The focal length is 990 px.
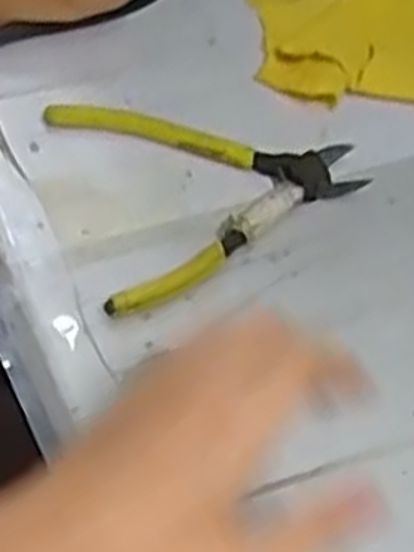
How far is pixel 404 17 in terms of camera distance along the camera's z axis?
576mm

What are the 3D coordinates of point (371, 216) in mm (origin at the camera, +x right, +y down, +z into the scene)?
(77, -27, 479)

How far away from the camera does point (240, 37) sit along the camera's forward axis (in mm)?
565

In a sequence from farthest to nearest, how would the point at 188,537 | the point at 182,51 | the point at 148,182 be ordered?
the point at 182,51, the point at 148,182, the point at 188,537

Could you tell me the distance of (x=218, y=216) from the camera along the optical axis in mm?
466

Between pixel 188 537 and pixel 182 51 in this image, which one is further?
pixel 182 51

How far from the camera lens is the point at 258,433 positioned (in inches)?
11.30

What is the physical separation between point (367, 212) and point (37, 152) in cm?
16.0

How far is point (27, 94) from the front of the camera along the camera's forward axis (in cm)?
51.2

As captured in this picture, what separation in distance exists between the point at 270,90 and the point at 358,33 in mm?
63

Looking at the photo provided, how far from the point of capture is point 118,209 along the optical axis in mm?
462

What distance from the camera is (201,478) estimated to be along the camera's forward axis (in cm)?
26.9

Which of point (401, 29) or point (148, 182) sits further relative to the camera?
point (401, 29)

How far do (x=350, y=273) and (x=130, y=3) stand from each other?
21.3 cm

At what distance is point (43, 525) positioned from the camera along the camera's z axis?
0.853 feet

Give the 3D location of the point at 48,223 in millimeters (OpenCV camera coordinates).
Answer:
(-72, -23, 454)

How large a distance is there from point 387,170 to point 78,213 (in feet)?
0.514

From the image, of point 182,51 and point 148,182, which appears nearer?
point 148,182

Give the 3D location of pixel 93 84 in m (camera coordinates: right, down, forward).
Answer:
(-0.059, -0.098, 0.521)

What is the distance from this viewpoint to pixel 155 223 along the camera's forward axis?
0.462 m

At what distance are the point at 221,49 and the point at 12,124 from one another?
128 mm

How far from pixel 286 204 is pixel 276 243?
2.3 centimetres

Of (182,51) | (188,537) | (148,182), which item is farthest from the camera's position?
(182,51)
